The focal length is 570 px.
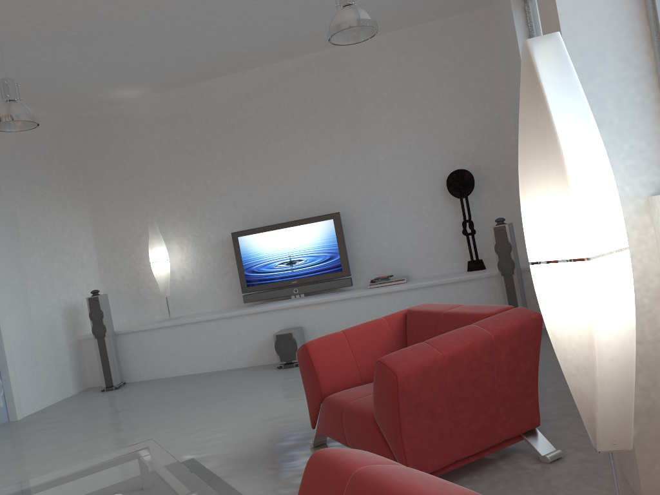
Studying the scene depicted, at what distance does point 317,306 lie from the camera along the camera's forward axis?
6.34 m

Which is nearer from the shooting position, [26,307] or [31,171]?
[26,307]

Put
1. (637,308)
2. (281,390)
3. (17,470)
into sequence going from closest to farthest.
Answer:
(637,308)
(17,470)
(281,390)

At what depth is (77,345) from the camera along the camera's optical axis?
23.0 ft

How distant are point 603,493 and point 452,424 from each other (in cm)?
67

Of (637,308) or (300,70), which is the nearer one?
(637,308)

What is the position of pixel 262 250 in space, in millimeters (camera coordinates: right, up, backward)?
(-806, -35, -6840)

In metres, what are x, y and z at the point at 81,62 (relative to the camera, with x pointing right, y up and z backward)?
(-2.53, 1.89, -5.83)

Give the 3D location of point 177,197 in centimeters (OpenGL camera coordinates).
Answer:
(-195, 64, -733)

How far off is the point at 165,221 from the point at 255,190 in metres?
1.30

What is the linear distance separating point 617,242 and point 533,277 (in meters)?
0.28

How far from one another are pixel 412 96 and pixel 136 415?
14.6 ft

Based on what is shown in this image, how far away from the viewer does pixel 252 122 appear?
23.1 feet

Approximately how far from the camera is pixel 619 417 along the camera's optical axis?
72.7 inches

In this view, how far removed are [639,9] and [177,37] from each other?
14.9 ft

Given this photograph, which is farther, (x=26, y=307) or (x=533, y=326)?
(x=26, y=307)

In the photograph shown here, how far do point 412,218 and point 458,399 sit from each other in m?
4.12

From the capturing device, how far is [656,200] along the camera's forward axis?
2.08 metres

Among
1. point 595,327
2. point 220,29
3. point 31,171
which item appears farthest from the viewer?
point 31,171

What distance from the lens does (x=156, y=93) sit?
7266 millimetres

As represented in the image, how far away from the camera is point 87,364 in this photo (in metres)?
7.07

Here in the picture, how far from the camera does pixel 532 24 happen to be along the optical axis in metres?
4.76

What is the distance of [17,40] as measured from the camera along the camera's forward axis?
507cm
